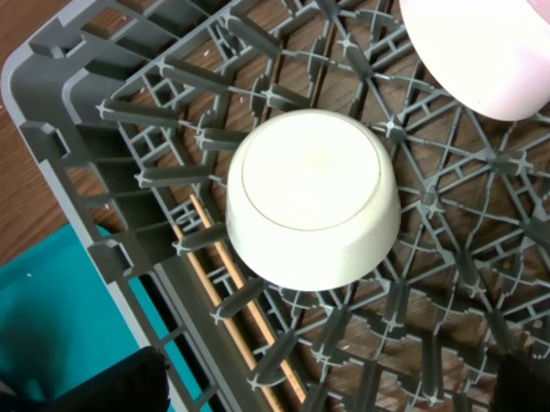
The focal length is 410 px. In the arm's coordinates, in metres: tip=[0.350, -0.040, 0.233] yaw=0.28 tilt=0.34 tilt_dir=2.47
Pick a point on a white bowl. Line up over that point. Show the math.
White bowl: pixel (312, 203)
Going straight down, the gripper lands at: (381, 244)
Offset right in the picture ≈ -0.037 m
Offset up in the picture ≈ 0.025 m
Picture right, in the arm's axes = (cos(yaw), sin(yaw)) = (cos(0.28), sin(0.28)) = (0.961, 0.276)
Picture up, in the arm's axes = (-sin(yaw), cos(yaw)) = (-0.276, 0.961)
Move = offset right · picture right + offset up · picture up = -0.037 · (0.961, 0.276) + 0.025 · (-0.276, 0.961) = (-0.042, 0.014) m
Goal = tip + move = (0.350, -0.040) + (-0.042, 0.014) = (0.308, -0.026) m
Length of the move = √((-0.042)² + 0.014²) = 0.044 m
Lined up already (within 0.02 m)? 0.044 ≥ 0.02, so no
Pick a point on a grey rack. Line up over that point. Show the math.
Grey rack: pixel (136, 110)
Going straight down, the gripper lands at: (381, 244)
Offset right in the picture ≈ -0.182 m
Offset up in the picture ≈ 0.085 m
Picture right, in the arm's axes = (cos(yaw), sin(yaw)) = (cos(0.28), sin(0.28)) = (0.961, 0.276)
Picture up, in the arm's axes = (-sin(yaw), cos(yaw)) = (-0.276, 0.961)
Move = offset right · picture right + offset up · picture up = -0.182 · (0.961, 0.276) + 0.085 · (-0.276, 0.961) = (-0.198, 0.031) m
Goal = tip + move = (0.350, -0.040) + (-0.198, 0.031) = (0.152, -0.009) m
Length of the move = √((-0.198)² + 0.031²) = 0.200 m
Lined up already (within 0.02 m)? 0.200 ≥ 0.02, so no
